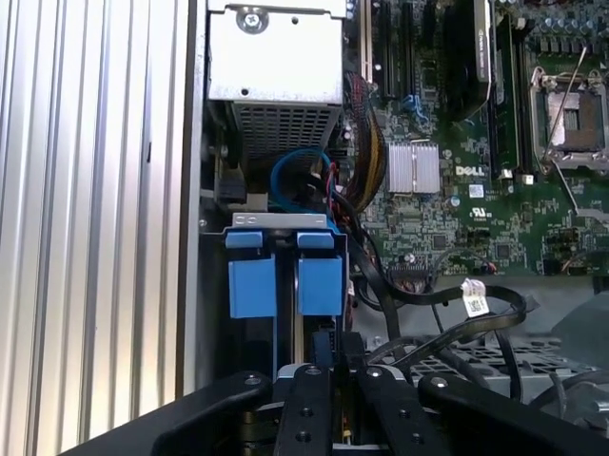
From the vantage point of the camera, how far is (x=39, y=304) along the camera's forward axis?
0.312 m

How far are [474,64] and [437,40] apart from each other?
8.9cm

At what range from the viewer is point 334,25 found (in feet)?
0.585

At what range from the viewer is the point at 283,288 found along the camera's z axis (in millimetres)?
183

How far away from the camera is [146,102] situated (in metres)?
0.336

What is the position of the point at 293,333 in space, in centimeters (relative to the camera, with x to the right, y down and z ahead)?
(-0.6, 4.9, 18.1)

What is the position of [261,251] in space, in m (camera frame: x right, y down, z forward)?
(-0.021, 0.009, 0.175)

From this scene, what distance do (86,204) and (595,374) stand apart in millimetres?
383

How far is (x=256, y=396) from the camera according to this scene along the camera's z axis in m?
0.105

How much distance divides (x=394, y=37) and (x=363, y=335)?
0.871ft

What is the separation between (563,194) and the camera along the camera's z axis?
1.104 feet

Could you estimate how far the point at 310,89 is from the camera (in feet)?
0.571

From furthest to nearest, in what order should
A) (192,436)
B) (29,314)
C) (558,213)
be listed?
(558,213), (29,314), (192,436)

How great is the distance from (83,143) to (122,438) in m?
0.316

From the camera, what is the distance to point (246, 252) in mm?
174

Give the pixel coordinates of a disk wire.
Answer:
(388, 306)

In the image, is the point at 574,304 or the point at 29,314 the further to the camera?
the point at 574,304

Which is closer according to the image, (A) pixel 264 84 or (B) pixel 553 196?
(A) pixel 264 84
